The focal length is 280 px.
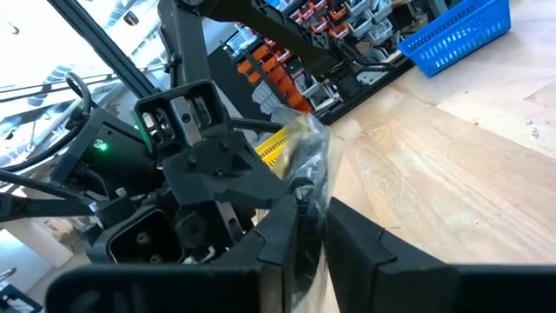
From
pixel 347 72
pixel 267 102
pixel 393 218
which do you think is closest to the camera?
pixel 393 218

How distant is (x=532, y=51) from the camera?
0.35 meters

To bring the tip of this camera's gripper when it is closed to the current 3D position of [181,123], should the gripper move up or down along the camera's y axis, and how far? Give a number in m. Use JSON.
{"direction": "up", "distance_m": 0.040}

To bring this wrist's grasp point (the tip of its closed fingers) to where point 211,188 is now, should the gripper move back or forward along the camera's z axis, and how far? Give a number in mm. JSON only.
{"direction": "forward", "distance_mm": 53}

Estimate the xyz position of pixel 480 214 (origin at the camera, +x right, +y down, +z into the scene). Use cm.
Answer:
(16.2, 4.4, 22.5)

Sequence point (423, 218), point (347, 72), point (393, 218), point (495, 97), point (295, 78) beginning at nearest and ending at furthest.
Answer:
point (423, 218) < point (393, 218) < point (495, 97) < point (347, 72) < point (295, 78)

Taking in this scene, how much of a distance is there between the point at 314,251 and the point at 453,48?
49.3cm

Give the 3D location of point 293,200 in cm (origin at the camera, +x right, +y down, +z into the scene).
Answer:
(0.5, 1.4, 10.0)

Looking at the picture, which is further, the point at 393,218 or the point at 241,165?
the point at 393,218

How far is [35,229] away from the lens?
4.08 meters

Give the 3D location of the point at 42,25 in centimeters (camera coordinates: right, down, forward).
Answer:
(-252.9, -143.4, 300.2)

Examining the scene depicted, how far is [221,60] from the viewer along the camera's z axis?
11.074 feet

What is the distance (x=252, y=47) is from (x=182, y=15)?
87.23 inches

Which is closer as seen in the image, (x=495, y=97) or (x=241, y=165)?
(x=241, y=165)

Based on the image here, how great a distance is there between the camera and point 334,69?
588mm

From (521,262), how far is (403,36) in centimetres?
215.4

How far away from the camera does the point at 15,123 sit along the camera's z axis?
11.475 ft

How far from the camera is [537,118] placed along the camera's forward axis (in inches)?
10.36

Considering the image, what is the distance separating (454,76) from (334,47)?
9.27 inches

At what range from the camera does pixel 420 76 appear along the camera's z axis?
512mm

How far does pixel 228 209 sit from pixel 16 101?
444.8 centimetres

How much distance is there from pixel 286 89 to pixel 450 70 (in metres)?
2.09

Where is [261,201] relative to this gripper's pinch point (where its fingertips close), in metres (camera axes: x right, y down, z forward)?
(-0.020, 0.003, 0.037)

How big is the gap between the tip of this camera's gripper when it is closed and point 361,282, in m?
0.04

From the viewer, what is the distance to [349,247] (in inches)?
2.88

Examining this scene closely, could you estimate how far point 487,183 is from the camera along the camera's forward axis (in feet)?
0.80

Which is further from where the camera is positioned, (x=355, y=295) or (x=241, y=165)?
(x=241, y=165)
